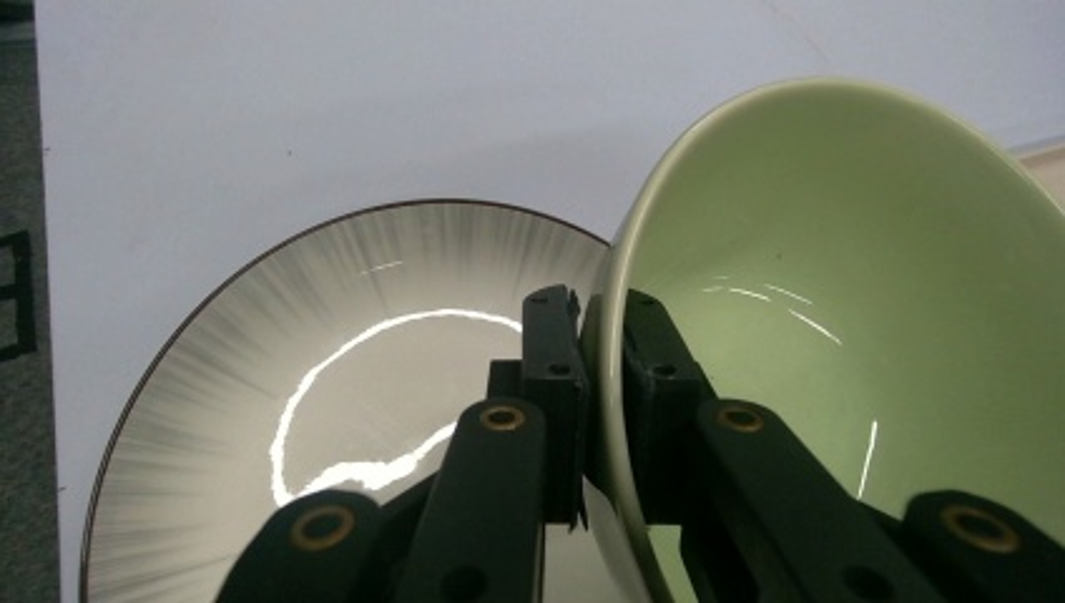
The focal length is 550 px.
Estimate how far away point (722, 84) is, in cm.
27.4
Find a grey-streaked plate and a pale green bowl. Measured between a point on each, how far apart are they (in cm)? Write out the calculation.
Grey-streaked plate: at (315, 375), depth ≈ 17.6 cm
Pale green bowl: at (840, 237), depth ≈ 12.3 cm
Offset across the image ≈ 14.5 cm
Depth offset = 17.6 - 12.3 = 5.3 cm
Total distance = sqrt(offset across the image^2 + depth offset^2) = sqrt(14.5^2 + 5.3^2) = 15.4 cm
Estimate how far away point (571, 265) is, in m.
0.189
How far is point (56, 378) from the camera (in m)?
0.169
